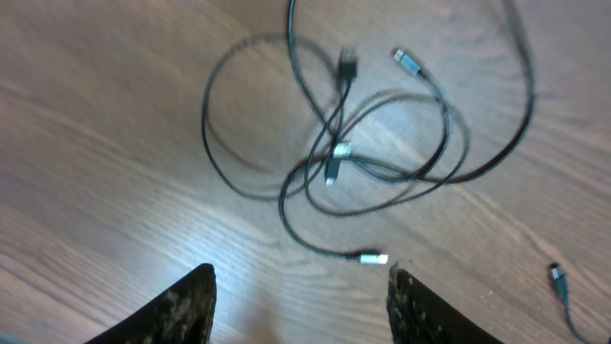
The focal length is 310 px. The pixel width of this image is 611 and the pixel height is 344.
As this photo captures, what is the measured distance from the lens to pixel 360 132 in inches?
12.16

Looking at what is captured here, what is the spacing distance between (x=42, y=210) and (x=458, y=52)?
0.45 metres

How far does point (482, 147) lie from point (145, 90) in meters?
0.34

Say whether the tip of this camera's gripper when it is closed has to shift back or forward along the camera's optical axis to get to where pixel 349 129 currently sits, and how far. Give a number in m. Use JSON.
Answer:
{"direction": "forward", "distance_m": 0.213}

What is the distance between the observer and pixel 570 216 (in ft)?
1.12

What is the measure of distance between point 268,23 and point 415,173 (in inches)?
8.08

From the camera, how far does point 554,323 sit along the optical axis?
37.3 centimetres

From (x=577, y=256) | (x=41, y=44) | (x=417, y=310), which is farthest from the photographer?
(x=577, y=256)

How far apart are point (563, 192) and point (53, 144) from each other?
530mm

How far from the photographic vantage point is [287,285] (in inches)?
13.63

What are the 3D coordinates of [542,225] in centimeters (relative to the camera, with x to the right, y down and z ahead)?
(26.3, 5.9, 34.1)

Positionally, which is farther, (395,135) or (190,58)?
(395,135)

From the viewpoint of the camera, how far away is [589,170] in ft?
1.08

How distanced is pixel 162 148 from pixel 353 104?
19.3cm

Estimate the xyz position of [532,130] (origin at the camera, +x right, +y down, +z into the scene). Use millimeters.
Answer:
(232, -43, 315)

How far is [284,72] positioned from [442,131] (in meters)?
0.17

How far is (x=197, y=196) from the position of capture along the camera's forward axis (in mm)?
318

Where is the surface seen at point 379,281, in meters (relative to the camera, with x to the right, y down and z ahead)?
(0.083, 0.123, 0.350)

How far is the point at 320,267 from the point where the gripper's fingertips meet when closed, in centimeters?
25.8

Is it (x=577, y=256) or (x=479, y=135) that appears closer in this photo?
(x=479, y=135)

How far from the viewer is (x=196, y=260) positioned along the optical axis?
0.34 m

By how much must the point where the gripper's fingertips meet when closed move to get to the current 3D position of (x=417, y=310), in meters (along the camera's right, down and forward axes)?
(0.027, -0.002, -0.024)

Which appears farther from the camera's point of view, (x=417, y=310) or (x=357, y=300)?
(x=357, y=300)

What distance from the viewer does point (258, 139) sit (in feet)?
1.01

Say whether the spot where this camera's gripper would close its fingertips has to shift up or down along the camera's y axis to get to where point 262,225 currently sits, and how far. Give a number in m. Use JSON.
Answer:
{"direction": "down", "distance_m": 0.023}

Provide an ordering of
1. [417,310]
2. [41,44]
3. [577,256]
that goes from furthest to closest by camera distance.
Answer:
1. [577,256]
2. [41,44]
3. [417,310]

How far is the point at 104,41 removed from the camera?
0.28m
